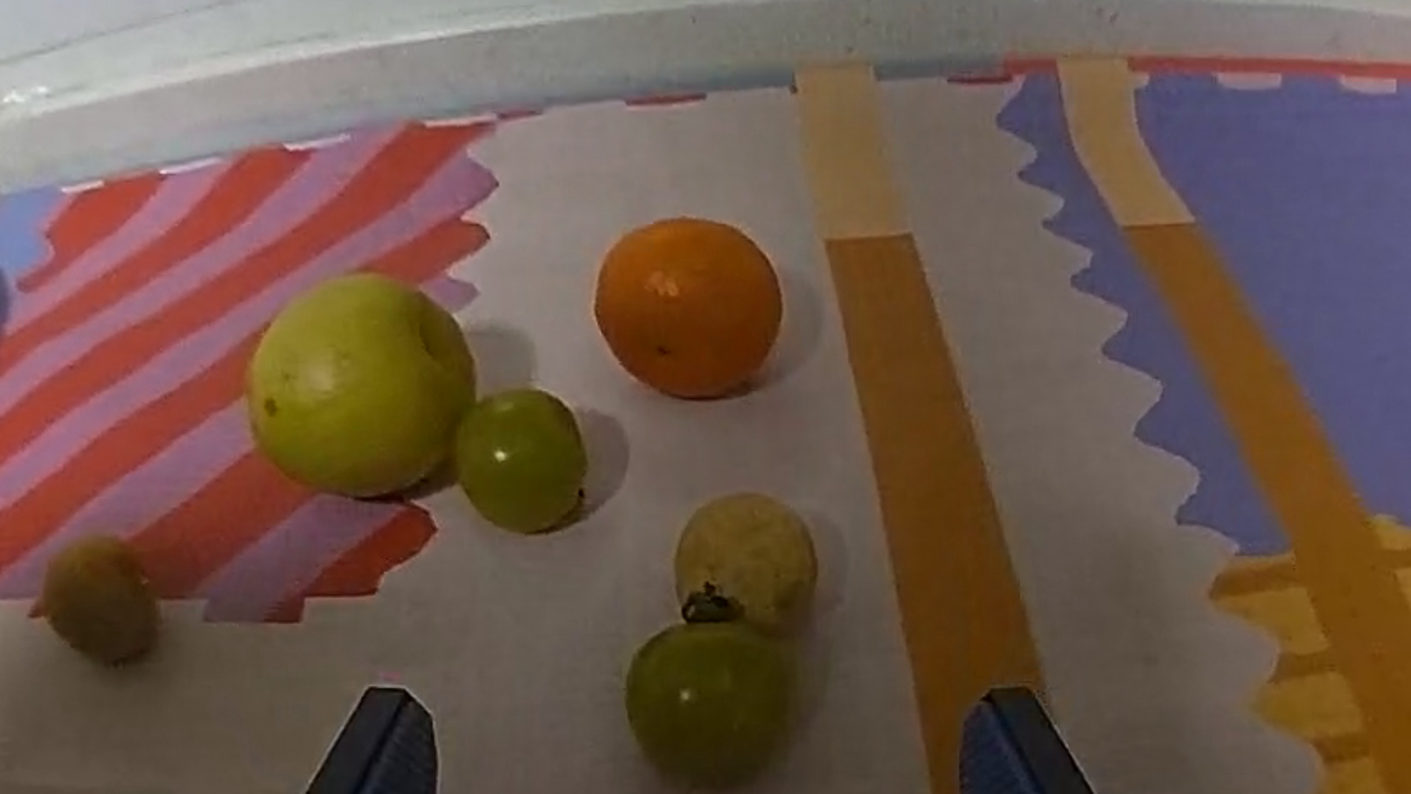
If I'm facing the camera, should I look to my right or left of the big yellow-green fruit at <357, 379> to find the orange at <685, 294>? Left
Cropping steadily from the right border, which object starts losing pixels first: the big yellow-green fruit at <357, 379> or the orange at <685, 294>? The orange
